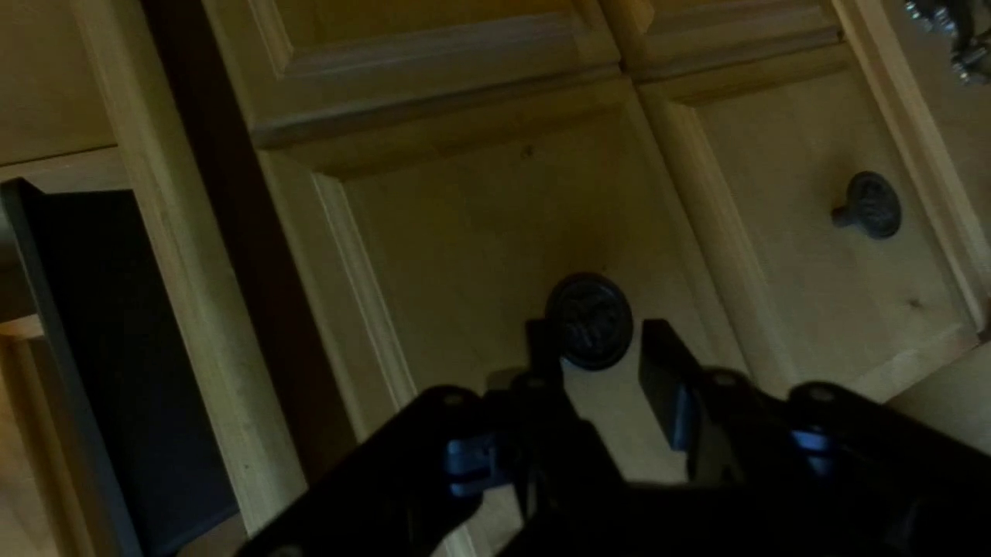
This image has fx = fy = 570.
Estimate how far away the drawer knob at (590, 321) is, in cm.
17.3
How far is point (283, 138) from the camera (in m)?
0.179
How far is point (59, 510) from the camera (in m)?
0.428
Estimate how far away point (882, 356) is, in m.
0.256
